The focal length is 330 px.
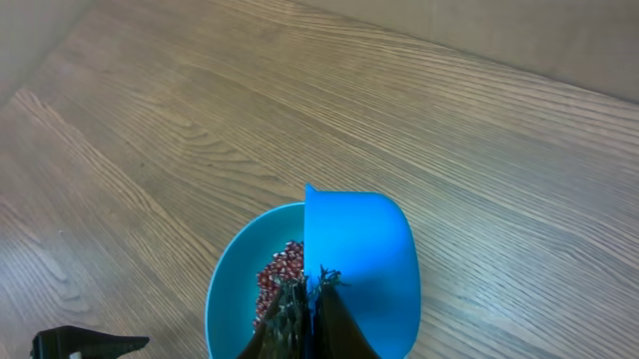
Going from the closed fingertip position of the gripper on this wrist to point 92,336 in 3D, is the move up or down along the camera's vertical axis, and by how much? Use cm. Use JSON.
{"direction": "down", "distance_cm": 8.9}

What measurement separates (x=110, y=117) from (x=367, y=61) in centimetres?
44.7

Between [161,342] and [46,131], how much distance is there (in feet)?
1.58

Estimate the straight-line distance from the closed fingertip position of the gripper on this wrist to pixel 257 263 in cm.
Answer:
23.0

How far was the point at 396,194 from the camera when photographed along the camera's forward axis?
360mm

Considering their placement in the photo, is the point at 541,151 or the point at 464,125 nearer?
the point at 541,151

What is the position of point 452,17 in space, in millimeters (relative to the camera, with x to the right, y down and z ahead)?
(156, -185, 369)

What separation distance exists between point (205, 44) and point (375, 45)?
11.67 inches

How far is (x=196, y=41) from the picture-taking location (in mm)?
561

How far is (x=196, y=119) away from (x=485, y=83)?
399 millimetres

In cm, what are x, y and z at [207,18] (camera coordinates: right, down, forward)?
(-19.6, -28.6, 57.6)

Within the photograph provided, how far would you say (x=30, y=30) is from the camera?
26.55 inches

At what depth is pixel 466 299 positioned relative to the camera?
304 mm

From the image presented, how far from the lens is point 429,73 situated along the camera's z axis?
0.40 meters

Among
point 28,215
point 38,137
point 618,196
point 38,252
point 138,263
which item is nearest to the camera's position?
point 618,196

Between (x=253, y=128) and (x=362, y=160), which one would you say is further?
(x=253, y=128)

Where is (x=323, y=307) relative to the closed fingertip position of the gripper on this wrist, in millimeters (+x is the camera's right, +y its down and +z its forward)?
(2, -6, -22)

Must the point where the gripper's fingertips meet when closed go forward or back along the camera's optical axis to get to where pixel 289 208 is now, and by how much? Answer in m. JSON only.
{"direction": "forward", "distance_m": 0.186}

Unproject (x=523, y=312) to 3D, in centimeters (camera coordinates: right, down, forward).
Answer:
(18.5, 12.1, 28.7)

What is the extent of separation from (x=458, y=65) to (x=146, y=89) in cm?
49.5

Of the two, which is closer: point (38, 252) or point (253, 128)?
point (253, 128)

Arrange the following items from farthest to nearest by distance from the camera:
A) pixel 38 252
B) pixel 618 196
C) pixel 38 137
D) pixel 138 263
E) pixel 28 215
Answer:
pixel 38 137, pixel 28 215, pixel 38 252, pixel 138 263, pixel 618 196

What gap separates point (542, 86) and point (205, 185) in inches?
16.80

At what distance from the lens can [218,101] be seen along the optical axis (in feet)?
1.62

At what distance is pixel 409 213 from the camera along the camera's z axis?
0.35 meters

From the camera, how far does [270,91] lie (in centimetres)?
47.0

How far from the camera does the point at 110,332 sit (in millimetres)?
407
